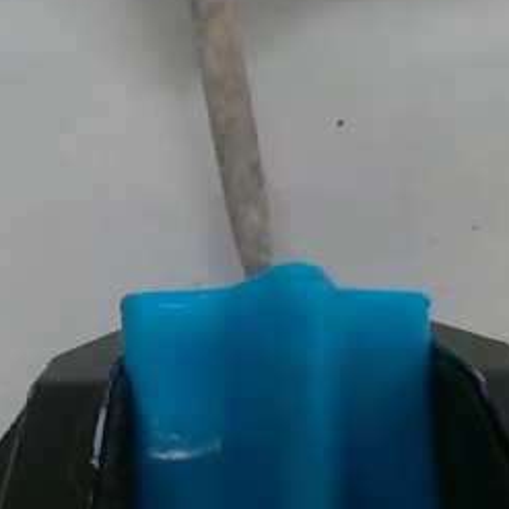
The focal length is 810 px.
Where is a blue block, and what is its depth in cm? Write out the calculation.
Location: (281, 423)
Edge pixels: (136, 434), (429, 417)
Apparent size = sqrt((429 - 136)**2 + (434 - 417)**2) = 293 px
Real size ~ 2.9 cm
Distance = focal length * real size / apparent size = 810 * 2.9 / 293 = 8.0 cm
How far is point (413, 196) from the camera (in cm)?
11.0
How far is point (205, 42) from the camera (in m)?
0.097
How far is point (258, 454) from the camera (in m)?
0.078
